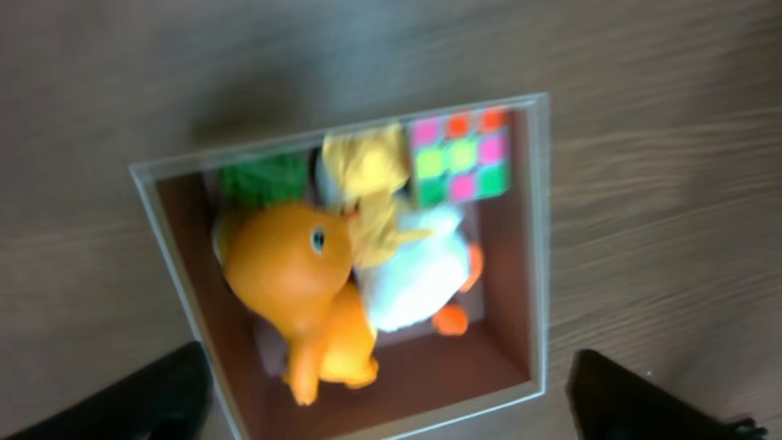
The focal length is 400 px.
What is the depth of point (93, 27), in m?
0.222
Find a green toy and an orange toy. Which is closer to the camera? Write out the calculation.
Green toy: pixel (262, 182), depth ≈ 21.9 cm
Orange toy: pixel (288, 260), depth ≈ 19.4 cm
Comparison: 19.4 < 21.9
Closer: orange toy
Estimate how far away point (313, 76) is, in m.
0.253
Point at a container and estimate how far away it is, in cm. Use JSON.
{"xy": [449, 378], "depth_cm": 28.4}
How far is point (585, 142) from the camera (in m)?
0.306
